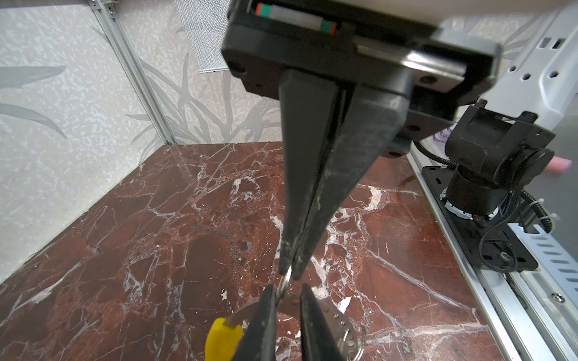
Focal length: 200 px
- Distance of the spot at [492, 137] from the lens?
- Estimated at 236 mm.
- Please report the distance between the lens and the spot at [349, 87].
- Its depth is about 72 mm.
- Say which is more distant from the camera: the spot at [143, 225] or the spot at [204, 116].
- I think the spot at [204, 116].
